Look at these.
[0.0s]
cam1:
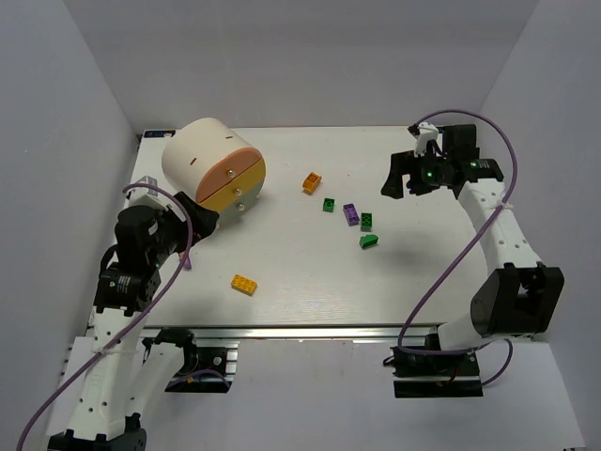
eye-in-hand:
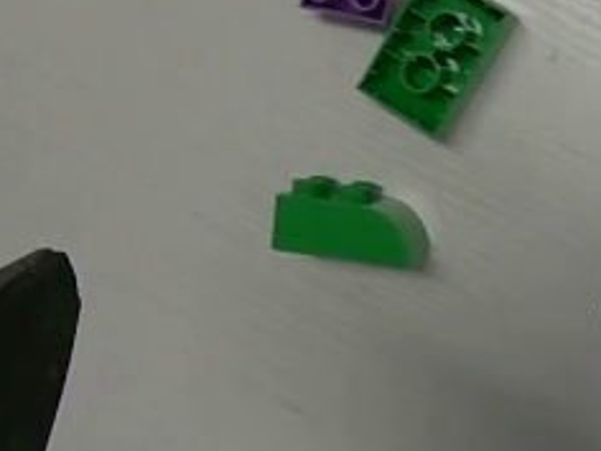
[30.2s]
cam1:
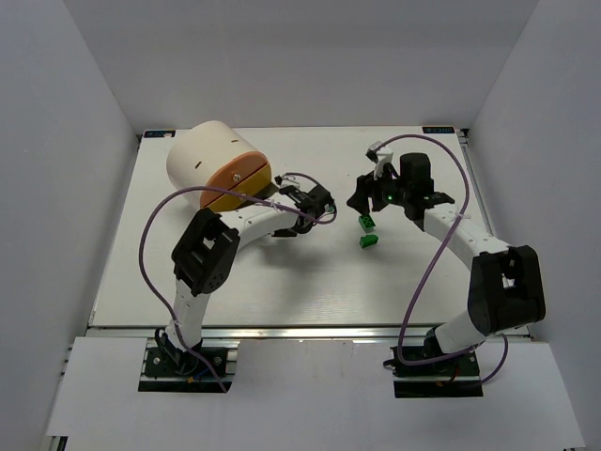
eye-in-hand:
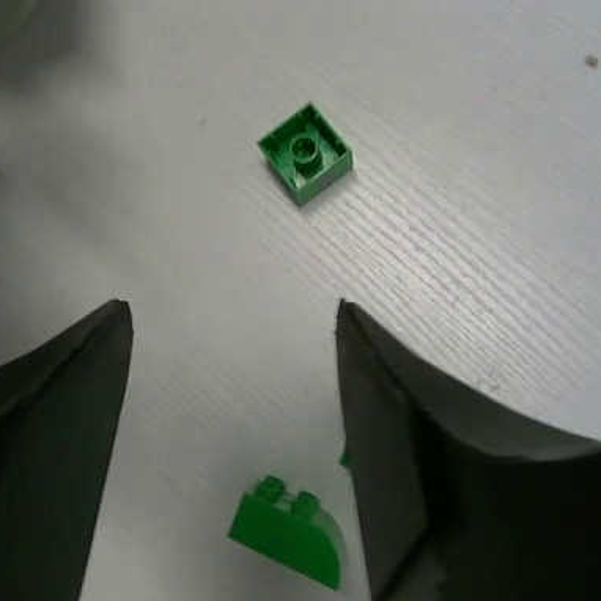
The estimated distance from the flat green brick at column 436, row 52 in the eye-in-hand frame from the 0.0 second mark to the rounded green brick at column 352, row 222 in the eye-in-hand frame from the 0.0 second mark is 62 mm.
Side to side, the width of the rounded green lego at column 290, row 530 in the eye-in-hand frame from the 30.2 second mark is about 32 mm.
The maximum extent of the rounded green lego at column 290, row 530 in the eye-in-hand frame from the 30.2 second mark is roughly 45 mm.
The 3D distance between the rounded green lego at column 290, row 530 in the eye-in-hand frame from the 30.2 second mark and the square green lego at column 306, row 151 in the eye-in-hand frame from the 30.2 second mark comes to 166 mm.
